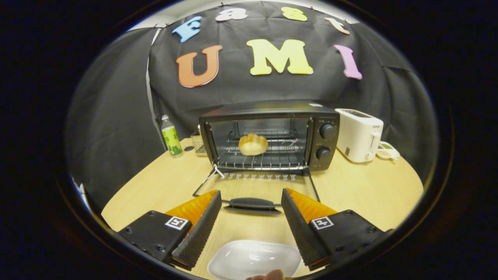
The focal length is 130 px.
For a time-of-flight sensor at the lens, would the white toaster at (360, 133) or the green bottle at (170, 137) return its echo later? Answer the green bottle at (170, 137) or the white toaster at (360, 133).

The green bottle.

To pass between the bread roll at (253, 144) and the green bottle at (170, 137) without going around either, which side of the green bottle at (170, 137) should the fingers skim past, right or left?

Right.

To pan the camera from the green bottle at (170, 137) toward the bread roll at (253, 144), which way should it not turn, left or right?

Left.

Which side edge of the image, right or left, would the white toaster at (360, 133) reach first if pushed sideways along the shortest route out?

Right.

